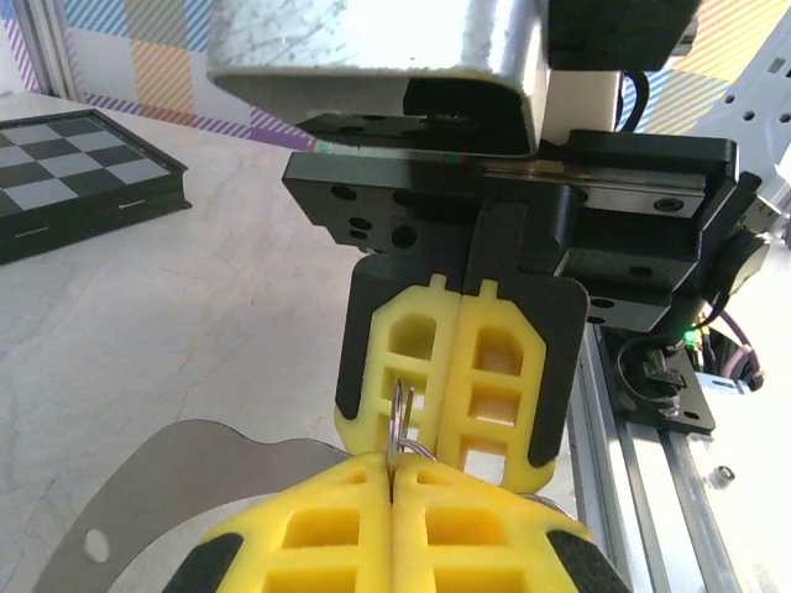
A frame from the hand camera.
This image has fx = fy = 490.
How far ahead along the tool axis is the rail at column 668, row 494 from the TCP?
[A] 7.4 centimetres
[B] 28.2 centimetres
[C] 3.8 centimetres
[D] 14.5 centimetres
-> D
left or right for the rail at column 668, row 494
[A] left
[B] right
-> B
